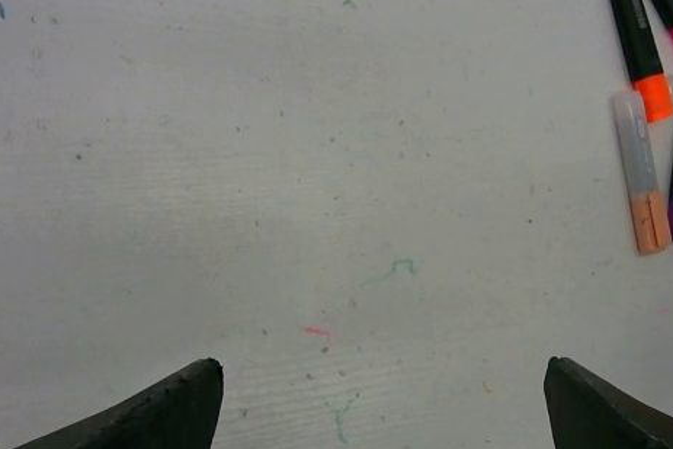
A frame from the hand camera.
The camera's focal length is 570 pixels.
Operator: Along the line the hand is pointing, how far ahead of the fingertips does the orange highlighter at column 647, row 201 lie?
Robot: 0.227 m.
Operator: how far sideways is the orange cap at column 653, row 86 from the tool tip
Robot: 0.179 m right.
Operator: Quick one: lateral offset from the jaws to the orange highlighter at column 647, row 201?
Robot: 0.172 m right.
Operator: How far forward along the approach axis does the orange cap at column 653, row 86 sit relative to the gripper's fingertips?
Robot: 0.292 m.
